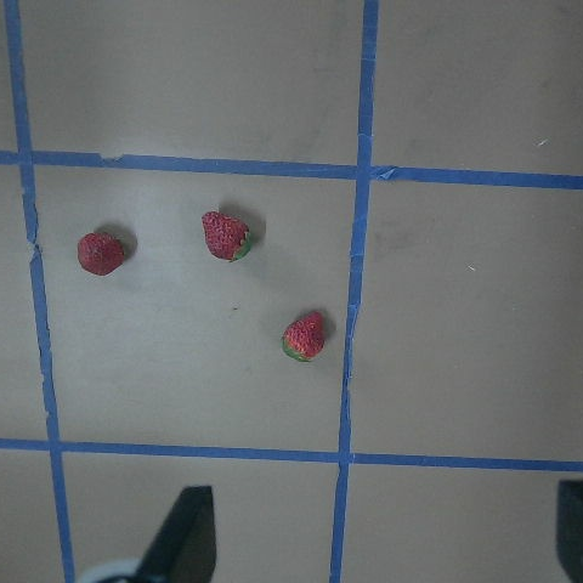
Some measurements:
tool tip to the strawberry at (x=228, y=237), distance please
~0.266 metres
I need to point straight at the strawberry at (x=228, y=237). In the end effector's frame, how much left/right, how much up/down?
0.091 metres to the left; 0.072 metres up
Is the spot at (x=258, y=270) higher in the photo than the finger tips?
yes
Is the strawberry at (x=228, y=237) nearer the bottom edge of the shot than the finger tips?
no
